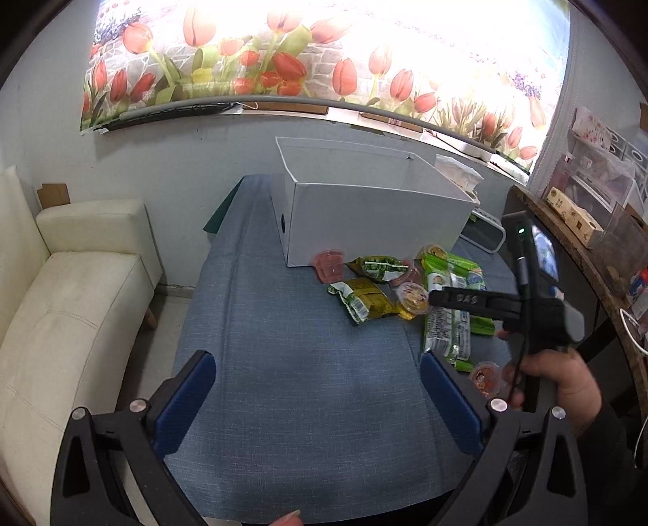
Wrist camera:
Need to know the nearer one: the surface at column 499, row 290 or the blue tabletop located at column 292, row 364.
The blue tabletop located at column 292, row 364
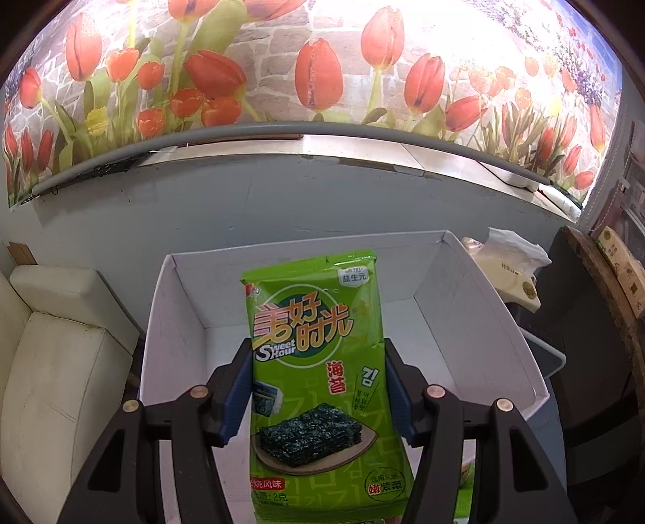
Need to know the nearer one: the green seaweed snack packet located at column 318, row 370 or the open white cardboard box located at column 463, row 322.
The green seaweed snack packet
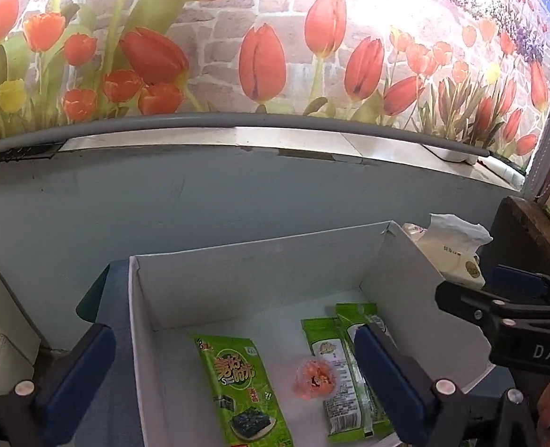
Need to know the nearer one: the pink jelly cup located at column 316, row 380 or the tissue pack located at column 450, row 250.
The pink jelly cup
